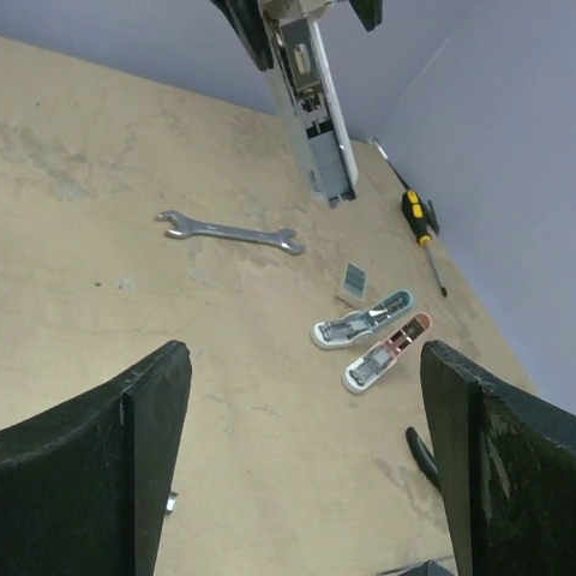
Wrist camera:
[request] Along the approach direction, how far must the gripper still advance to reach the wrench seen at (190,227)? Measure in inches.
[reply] approximately 11.7 in
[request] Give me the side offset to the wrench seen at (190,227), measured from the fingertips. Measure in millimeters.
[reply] 118 mm to the left
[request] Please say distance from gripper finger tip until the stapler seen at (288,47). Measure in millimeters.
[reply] approximately 123 mm
